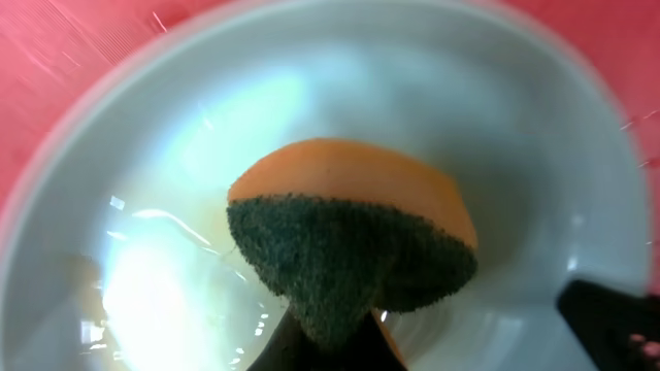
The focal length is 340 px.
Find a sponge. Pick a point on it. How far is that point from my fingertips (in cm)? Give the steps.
Where the fingertips would meet: at (326, 304), depth ≈ 9.5 cm
Sponge: at (352, 228), depth ≈ 6.8 cm
Ahead = object depth − fingertip depth = 6.8 − 9.5 = -2.7 cm
Right of the fingertips ≈ 0.5 cm
Down from the fingertips ≈ -2.5 cm
Straight-line distance = √(ahead² + right² + down²) = √((-2.7)² + 0.5² + (-2.5)²) = 3.7 cm
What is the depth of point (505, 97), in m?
0.098
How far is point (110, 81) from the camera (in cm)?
8.4
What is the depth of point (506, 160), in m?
0.105
